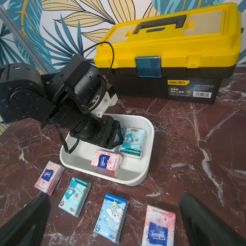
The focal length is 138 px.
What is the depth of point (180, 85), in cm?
37.8
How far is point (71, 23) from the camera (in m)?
0.575
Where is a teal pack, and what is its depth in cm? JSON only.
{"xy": [131, 141], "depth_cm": 36.7}
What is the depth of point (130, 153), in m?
0.353
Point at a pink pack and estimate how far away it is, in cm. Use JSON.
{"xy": [106, 163], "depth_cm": 35.6}
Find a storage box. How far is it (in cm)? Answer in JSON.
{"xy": [133, 180], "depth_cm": 27.8}
